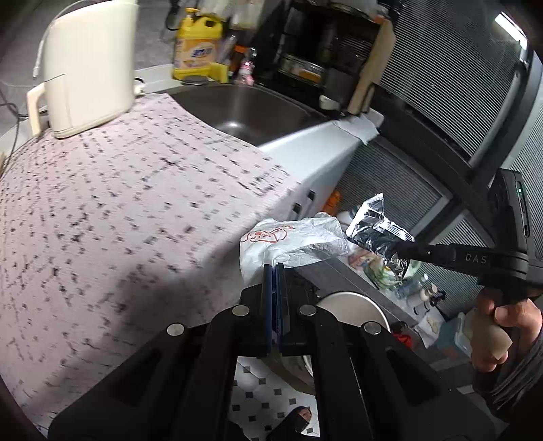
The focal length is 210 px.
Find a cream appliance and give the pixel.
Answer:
(88, 61)

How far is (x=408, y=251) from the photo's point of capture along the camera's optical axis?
18.0 cm

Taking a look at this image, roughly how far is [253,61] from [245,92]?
0.134 meters

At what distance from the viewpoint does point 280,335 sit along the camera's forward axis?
6.9 cm

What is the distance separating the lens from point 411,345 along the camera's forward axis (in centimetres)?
82.7

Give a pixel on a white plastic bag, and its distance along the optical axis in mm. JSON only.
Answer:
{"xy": [292, 237], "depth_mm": 141}

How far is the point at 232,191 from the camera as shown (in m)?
0.243

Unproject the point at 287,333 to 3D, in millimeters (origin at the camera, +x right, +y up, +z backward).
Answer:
(6, -44, -70)

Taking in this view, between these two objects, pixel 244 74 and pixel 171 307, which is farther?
pixel 244 74

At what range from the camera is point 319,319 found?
0.072m

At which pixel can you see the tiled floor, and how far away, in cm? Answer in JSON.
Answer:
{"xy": [268, 390], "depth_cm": 75.7}

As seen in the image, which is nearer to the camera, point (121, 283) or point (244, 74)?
point (121, 283)

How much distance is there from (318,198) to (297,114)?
9.65 inches

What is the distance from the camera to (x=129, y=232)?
0.570 feet

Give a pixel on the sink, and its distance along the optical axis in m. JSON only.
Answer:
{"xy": [244, 109], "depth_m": 0.596}

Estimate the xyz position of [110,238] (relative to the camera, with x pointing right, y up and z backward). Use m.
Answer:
(-0.160, -0.021, -0.163)

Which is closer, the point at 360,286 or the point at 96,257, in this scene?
the point at 96,257

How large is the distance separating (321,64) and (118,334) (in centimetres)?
70.2

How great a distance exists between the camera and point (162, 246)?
17.6 centimetres

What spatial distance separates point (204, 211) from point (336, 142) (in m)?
0.330

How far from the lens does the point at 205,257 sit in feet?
0.610
